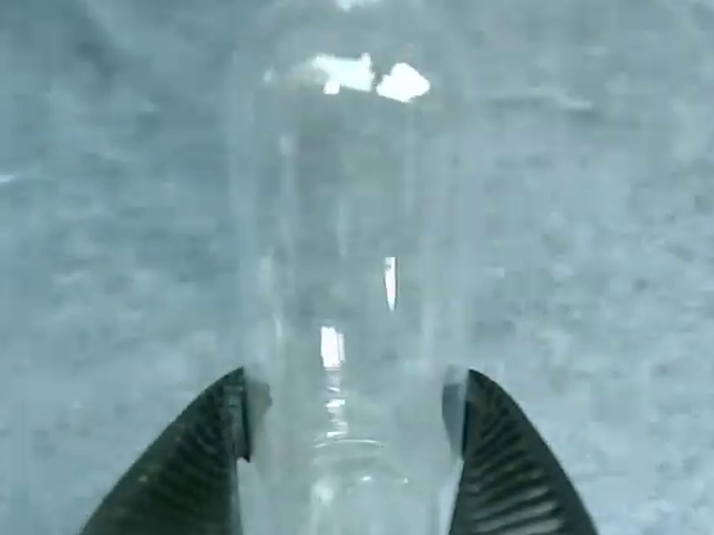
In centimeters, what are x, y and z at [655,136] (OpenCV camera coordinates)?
(6.8, -3.0, 13.2)

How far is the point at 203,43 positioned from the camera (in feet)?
0.417

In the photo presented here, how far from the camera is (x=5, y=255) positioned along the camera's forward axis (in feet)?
0.464

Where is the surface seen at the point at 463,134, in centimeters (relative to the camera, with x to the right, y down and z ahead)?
(2.4, -3.0, 13.2)

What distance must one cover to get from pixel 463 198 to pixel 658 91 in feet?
0.159

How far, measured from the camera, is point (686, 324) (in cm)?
14.5

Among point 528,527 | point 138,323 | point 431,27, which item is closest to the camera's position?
point 528,527

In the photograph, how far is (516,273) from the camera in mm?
142

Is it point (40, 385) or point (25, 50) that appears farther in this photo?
point (40, 385)

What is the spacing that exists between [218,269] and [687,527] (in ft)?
0.493

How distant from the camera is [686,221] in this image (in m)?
0.137

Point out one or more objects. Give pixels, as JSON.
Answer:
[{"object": "uncapped clear bottle", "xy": [349, 265]}]

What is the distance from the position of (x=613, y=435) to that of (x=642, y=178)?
0.069 m

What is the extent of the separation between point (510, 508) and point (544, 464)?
0.012 meters

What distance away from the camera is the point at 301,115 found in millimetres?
134

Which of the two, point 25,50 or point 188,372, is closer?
point 25,50

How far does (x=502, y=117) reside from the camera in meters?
0.131

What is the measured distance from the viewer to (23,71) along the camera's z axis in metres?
0.130
